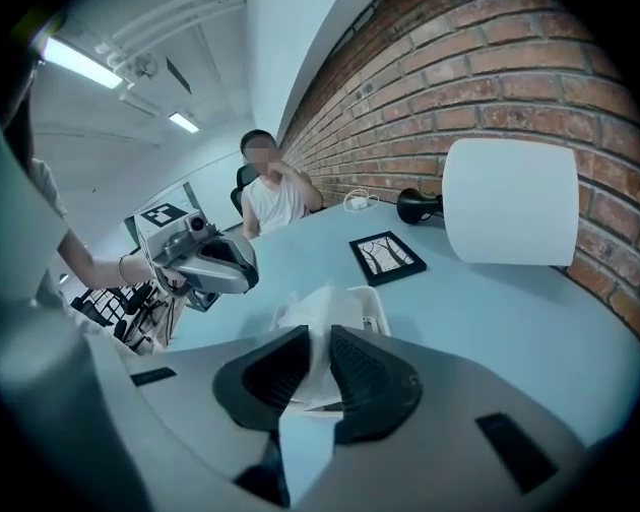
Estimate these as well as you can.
Query: Quick one: the white packet seen at (317, 306) nearer the lens than the point at (428, 134)? (Y/N)
Result: Y
Query: Quick one: the point at (394, 284) nearer the lens than the point at (252, 244)? (Y/N)
Result: Y
Query: Quick one: the point at (261, 323) nearer the lens than the point at (229, 214)? (Y/N)
Result: Y
Query: Quick one: the point at (338, 117) nearer the lens than the point at (227, 136)? (Y/N)
Result: Y
